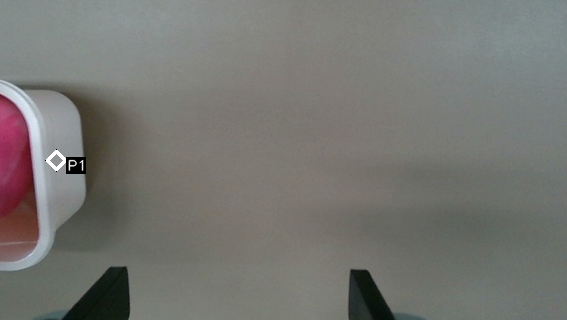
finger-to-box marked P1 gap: 40.0 centimeters.
